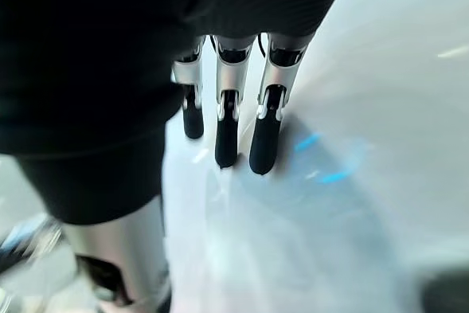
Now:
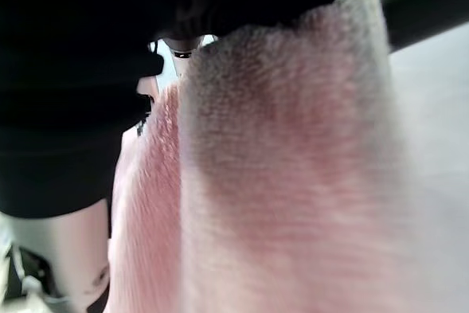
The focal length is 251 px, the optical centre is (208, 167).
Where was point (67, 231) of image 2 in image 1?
moved
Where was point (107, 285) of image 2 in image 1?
on the gripper
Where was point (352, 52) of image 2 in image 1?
out of view
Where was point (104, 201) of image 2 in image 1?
on the gripper
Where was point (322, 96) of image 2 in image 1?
out of view
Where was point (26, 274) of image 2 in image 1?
on the gripper
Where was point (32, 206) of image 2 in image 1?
on the gripper
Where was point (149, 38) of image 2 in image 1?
on the gripper
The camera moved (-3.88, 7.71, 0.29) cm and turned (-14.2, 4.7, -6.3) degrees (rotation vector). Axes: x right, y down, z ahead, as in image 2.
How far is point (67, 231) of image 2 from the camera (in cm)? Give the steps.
Match in image 1: it moved, so can't triangulate
Estimated depth ≈ 7.9 cm
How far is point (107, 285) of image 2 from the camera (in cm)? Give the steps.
Match in image 1: it moves with the camera, so can't triangulate
Estimated depth ≈ 10.2 cm
